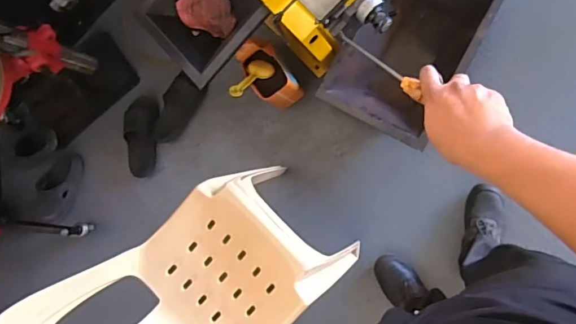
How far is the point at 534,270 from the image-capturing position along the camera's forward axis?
0.533 metres

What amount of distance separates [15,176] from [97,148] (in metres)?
0.299

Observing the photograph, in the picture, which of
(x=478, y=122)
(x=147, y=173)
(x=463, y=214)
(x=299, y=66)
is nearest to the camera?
(x=478, y=122)

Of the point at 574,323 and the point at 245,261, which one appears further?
the point at 245,261

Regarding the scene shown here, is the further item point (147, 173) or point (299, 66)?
point (147, 173)

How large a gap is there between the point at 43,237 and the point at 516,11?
64.49 inches

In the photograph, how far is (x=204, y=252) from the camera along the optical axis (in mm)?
1055

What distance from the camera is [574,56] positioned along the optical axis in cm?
121.4

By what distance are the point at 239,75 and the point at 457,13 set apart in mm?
689

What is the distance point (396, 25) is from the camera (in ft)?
4.397

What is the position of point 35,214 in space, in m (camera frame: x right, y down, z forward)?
(-0.846, 0.176, 1.597)

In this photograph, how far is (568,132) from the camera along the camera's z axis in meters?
1.221

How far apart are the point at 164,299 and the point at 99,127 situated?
747mm

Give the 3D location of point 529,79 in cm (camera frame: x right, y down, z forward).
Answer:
(70.2, -24.0, 124.2)

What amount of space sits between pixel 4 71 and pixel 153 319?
782 mm

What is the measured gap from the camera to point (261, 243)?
0.992 m

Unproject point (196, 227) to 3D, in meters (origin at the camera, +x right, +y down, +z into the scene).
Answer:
(-0.205, 0.148, 1.048)

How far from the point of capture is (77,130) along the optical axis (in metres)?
1.562

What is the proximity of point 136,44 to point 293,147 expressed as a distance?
619 mm

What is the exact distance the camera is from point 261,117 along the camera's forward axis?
4.739ft

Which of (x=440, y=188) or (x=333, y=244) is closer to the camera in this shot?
(x=440, y=188)

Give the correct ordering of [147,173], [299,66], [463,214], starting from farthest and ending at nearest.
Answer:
[147,173], [299,66], [463,214]

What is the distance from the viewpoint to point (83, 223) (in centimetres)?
152.4
